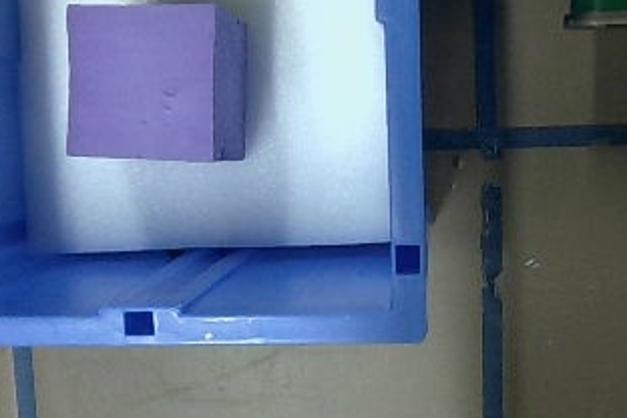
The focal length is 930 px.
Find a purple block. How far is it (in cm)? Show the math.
Location: (159, 69)
Edge pixels: (157, 5), (157, 159)
Apparent size = 159 - 5 = 154 px
Actual size: about 5.9 cm
Distance = focal length * actual size / apparent size = 930 * 5.9 / 154 = 35.6 cm
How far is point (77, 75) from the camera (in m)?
0.359
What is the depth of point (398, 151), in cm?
31.8
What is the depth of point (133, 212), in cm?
42.3
